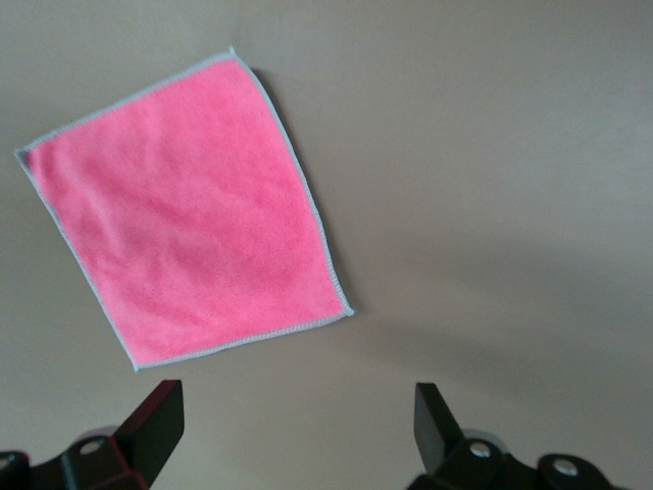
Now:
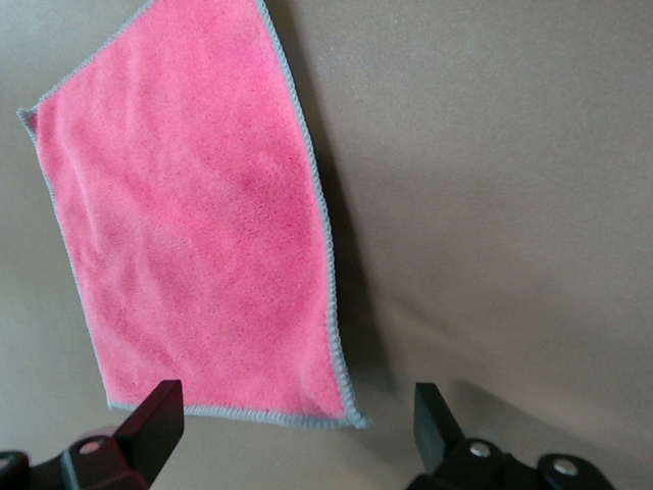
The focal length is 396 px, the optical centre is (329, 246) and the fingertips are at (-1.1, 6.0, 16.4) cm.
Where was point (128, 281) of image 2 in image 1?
[154, 273]
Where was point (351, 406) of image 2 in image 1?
[346, 306]
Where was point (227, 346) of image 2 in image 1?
[247, 300]
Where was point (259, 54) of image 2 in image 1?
[263, 126]
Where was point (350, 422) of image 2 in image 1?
[345, 314]
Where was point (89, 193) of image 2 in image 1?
[113, 214]
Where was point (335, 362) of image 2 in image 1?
[335, 287]
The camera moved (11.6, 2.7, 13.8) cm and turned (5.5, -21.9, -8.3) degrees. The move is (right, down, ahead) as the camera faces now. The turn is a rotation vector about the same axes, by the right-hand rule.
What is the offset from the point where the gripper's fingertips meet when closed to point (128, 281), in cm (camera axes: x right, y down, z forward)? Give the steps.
Match in image 1: (154, 273)
Lens distortion: small
Corrected for the turn = (154, 273) rotated by (-5.5, 21.9, 8.3) degrees = (310, 295)
Parallax in x = 310 − 128 = 182 px
Pixels from centre = 310 − 329 = -19 px
Depth = (focal length × move right − pixels from centre × move ahead) / parallax = (396 × 11.6 − (-19) × 13.8) / 182 = (4593.6 − (-262.2)) / 182 = 4855.8 / 182 = 26.7 cm
Right of the camera = (x − centre x) × depth / focal length = (128 − 329) × 26.7 / 396 = -13.6 cm
Down from the camera = (y − centre y) × depth / focal length = (281 − 246) × 26.7 / 396 = 2.4 cm
Offset = (right, down, depth) − fingertips = (-13.6, 2.4, 26.7) − (-1.1, 6.0, 16.4) = (-12.5, -3.6, 10.3) cm
Between the fingers? no
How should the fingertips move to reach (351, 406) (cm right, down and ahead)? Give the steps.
Match in image 1: (346, 306)
Lens distortion: small
Corrected for the turn = (346, 306) rotated by (-5.5, 21.9, 8.3) degrees = (497, 367)
Parallax in x = 497 − 351 = 146 px
Pixels from centre = 497 − 329 = 168 px
Depth = (focal length × move right − pixels from centre × move ahead) / parallax = (396 × 11.6 − 168 × 13.8) / 146 = (4593.6 − 2318.4) / 146 = 2275.2 / 146 = 15.6 cm
Right of the camera = (x − centre x) × depth / focal length = (351 − 329) × 15.6 / 396 = 0.9 cm
Down from the camera = (y − centre y) × depth / focal length = (406 − 246) × 15.6 / 396 = 6.3 cm
Offset = (right, down, depth) − fingertips = (0.9, 6.3, 15.6) − (-1.1, 6.0, 16.4) = (2.0, 0.3, -0.8) cm
Between the fingers? yes
